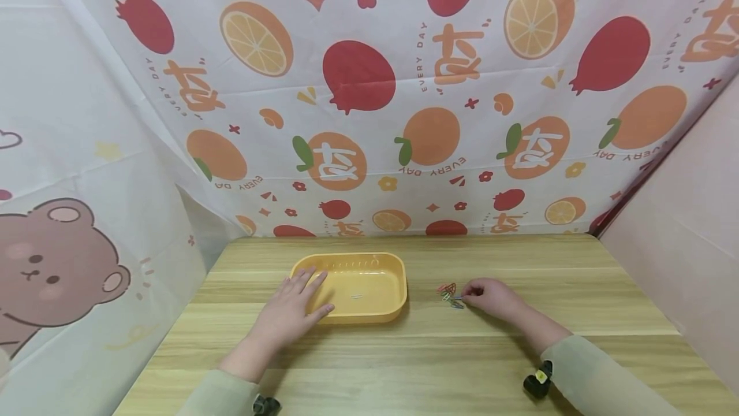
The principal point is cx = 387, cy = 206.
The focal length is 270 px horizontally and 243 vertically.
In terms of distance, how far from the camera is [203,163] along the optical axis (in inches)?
22.44

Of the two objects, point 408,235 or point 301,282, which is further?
point 408,235

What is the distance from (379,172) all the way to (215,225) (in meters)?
0.46

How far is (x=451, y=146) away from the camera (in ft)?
1.77

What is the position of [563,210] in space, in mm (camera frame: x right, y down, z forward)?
(454, 11, 701)

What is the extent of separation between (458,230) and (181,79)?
0.68 metres

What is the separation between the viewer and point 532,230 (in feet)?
2.45

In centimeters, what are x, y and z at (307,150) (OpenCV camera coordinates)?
(-15.7, -12.3, 53.7)

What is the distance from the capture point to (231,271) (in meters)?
0.66

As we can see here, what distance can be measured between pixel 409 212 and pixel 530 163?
295mm

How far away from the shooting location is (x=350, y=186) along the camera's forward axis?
61.2cm

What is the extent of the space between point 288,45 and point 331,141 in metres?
0.18

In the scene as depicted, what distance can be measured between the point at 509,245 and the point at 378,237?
0.35 metres

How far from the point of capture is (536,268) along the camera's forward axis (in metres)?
0.66

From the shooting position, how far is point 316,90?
0.45m

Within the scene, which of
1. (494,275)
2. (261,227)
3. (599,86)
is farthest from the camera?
(261,227)

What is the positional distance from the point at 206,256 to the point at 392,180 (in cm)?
53.6

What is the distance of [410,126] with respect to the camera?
50.3 centimetres

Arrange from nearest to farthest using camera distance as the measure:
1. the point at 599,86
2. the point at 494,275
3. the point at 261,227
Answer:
the point at 599,86 < the point at 494,275 < the point at 261,227

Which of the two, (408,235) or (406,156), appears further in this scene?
(408,235)

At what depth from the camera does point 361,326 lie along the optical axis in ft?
1.79

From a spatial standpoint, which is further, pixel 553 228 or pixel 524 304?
pixel 553 228

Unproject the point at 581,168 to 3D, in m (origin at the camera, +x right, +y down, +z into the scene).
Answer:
(0.437, -0.096, 0.610)
